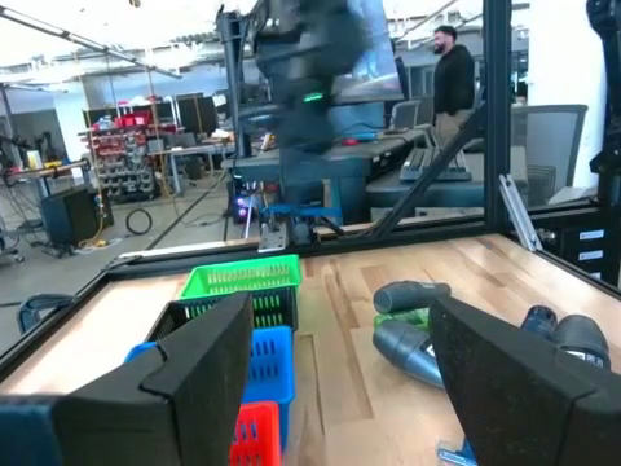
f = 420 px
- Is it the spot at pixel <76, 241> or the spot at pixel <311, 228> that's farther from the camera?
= spot at pixel <76, 241>
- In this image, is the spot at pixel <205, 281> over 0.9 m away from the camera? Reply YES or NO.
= NO
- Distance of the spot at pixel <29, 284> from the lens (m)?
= 2.85
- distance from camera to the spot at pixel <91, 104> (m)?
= 4.25
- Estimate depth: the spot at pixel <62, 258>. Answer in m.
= 3.34
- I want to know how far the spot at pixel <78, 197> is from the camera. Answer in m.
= 3.61
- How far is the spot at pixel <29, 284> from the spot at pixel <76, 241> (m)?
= 0.76
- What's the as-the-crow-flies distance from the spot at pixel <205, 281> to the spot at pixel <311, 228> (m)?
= 0.30
